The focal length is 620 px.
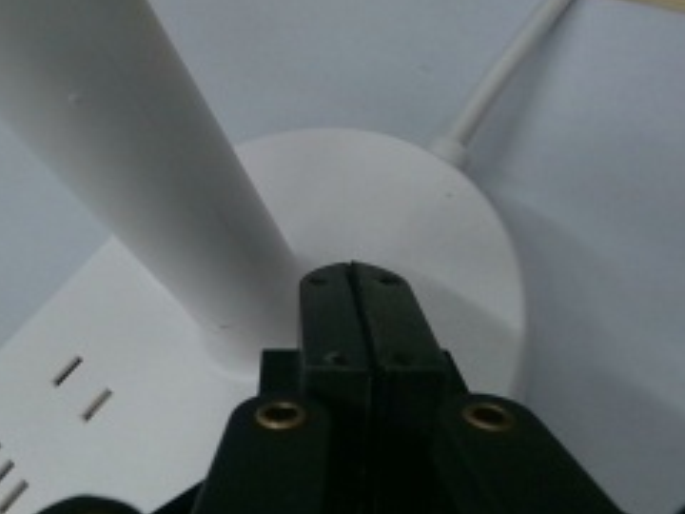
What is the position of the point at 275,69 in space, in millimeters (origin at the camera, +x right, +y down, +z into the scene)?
(-23, -64, 213)

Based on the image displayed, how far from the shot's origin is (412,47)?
200mm

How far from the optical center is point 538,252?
0.502ft

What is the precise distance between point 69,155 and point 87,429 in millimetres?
71

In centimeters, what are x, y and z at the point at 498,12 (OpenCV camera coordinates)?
(4.8, -7.6, 19.9)

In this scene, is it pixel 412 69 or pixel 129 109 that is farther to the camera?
pixel 412 69

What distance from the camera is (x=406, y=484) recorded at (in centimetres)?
7.4

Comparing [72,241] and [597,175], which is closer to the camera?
[597,175]

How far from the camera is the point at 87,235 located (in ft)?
0.64

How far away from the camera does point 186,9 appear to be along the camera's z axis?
9.70 inches

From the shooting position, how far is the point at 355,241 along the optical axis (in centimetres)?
13.0

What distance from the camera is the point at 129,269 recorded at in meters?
0.14

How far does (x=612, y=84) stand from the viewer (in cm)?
17.4

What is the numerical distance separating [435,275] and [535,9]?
0.11 m

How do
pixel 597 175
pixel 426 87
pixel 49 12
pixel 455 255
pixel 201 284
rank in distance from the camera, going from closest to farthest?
pixel 49 12, pixel 201 284, pixel 455 255, pixel 597 175, pixel 426 87

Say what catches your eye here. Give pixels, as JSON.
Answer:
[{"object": "white cord", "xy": [523, 47]}]

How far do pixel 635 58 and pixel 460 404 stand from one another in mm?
143

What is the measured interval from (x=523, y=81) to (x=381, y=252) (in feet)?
0.28
